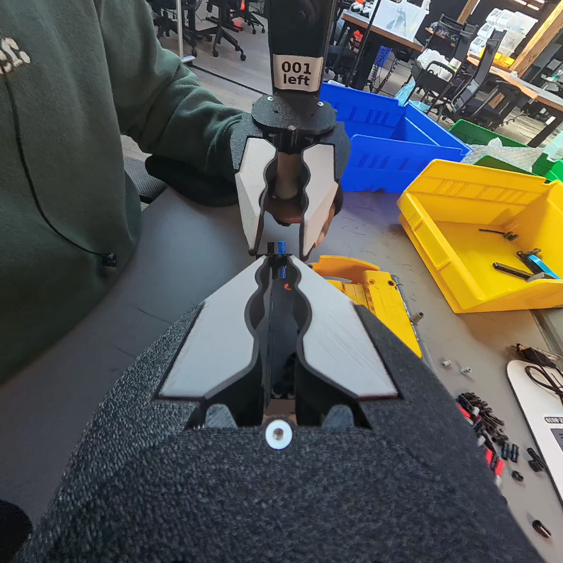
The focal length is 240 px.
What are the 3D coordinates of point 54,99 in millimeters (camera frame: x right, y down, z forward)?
(-159, -127, 165)

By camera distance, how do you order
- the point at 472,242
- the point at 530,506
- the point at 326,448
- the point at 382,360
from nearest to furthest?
the point at 326,448
the point at 382,360
the point at 530,506
the point at 472,242

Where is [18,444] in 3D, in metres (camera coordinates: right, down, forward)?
(-0.170, 0.106, 0.153)

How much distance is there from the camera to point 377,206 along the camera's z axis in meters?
0.44

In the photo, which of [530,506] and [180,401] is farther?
[530,506]

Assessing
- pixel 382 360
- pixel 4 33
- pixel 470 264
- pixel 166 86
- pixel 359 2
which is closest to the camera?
pixel 382 360

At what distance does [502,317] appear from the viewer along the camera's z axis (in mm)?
345

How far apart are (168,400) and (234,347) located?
0.02m

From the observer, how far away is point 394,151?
0.39m

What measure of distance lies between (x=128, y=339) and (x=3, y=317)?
2.99 inches

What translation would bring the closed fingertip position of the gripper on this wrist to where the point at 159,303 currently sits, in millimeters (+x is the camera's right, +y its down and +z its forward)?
(-120, 36, 78)

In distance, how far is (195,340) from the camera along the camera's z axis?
0.258 ft

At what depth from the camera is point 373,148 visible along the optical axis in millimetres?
371

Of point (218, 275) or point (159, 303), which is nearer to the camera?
point (159, 303)

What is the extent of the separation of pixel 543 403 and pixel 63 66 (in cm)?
54.7

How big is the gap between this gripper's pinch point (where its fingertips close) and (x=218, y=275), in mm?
135

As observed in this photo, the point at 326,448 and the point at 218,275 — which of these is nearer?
the point at 326,448

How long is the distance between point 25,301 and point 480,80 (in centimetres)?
390.0

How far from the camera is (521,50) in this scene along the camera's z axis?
3875 mm

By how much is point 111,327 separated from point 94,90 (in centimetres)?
19.8

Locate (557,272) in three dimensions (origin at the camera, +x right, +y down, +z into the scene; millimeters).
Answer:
(482, -16, 413)

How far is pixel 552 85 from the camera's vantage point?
13.217ft

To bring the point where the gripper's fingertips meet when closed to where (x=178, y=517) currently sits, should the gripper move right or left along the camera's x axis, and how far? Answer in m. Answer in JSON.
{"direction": "left", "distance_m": 0.018}

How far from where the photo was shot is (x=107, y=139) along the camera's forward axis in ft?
0.69

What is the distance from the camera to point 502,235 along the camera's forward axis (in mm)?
471

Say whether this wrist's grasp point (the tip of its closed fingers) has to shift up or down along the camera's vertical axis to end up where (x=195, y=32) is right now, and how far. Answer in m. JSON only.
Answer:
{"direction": "up", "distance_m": 2.946}

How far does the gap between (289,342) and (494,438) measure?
24.5cm
